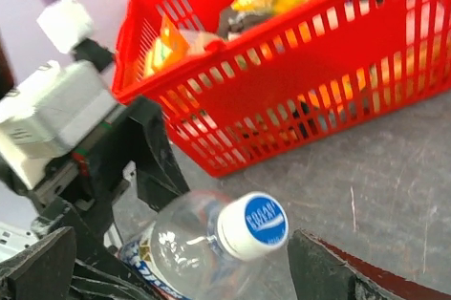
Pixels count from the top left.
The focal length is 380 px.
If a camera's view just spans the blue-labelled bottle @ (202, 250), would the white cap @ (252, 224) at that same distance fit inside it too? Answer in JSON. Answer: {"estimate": "yes"}
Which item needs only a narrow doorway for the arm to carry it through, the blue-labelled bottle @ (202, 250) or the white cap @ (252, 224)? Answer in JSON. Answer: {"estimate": "the white cap"}
